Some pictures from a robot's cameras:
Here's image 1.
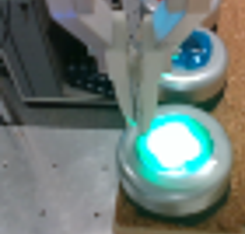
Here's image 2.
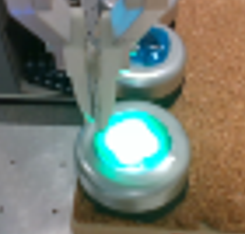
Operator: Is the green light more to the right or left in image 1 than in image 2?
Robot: right
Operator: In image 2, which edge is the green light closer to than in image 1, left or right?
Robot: left
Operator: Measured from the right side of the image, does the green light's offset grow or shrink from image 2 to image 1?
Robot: shrink
